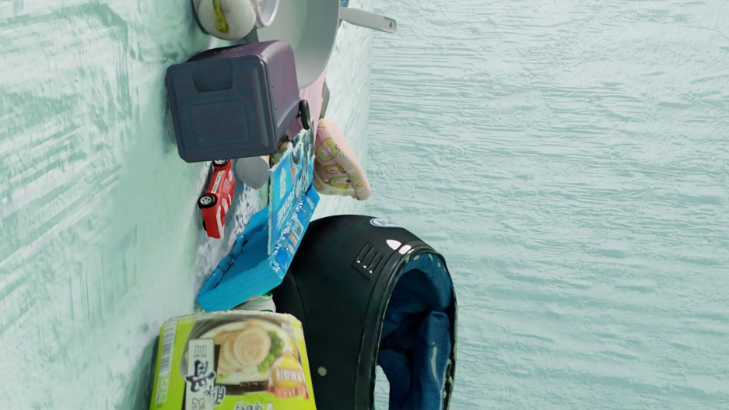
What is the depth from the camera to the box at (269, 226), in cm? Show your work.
Opposite edges: (313, 131), (210, 311)
Physical size across the view ~ 22.3 cm
Size in the image = sqrt((313 - 210)**2 + (311 - 131)**2) = 207 px
Focal length ~ 710 px
Depth = focal length * physical size / size in the image = 710 * 22.3 / 207 = 76.5 cm
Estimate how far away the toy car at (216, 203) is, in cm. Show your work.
Opposite edges: (229, 159), (207, 235)
Physical size across the view ~ 7.8 cm
Size in the image = sqrt((229 - 207)**2 + (235 - 159)**2) = 79 px
Depth = focal length * physical size / size in the image = 710 * 7.8 / 79 = 70.1 cm
